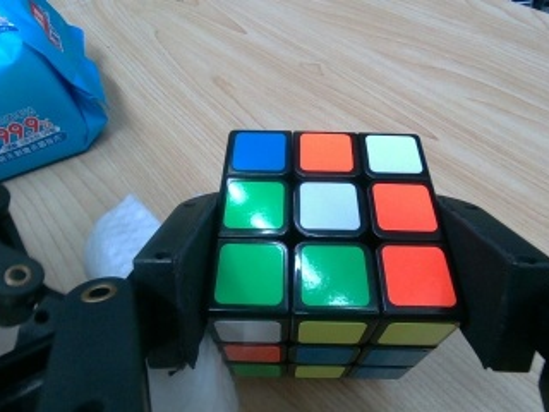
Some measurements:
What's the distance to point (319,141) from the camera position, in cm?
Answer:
~9.5 cm.
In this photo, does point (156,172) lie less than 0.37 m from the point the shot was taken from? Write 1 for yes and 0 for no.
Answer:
1
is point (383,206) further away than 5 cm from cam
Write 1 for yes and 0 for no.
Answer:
1
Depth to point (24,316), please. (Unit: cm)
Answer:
~8.8 cm.
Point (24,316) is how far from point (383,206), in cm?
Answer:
~8.6 cm.
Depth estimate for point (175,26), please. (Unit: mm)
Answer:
~313 mm.
